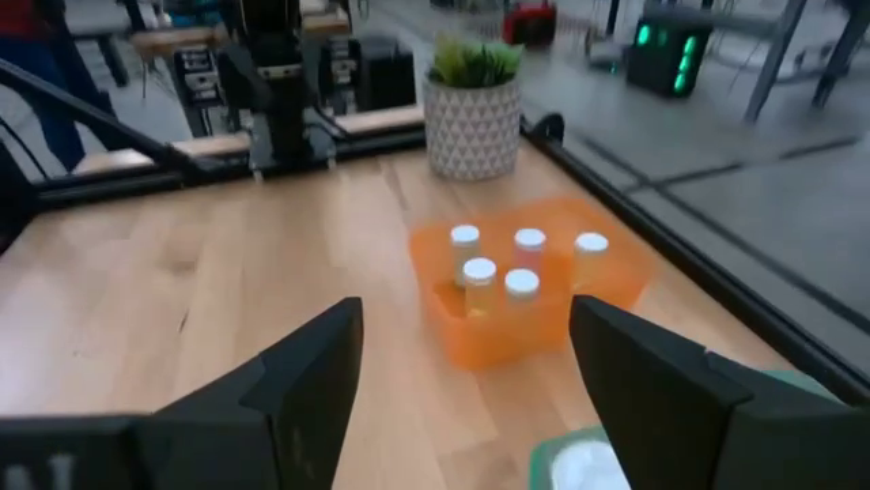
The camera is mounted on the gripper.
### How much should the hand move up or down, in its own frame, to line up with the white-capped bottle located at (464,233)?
down 0.081 metres

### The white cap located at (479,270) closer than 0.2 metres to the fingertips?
no

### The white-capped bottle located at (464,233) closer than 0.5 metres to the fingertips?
yes

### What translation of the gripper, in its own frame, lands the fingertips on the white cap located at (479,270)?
right 0.027 metres, then down 0.096 metres, then forward 0.246 metres

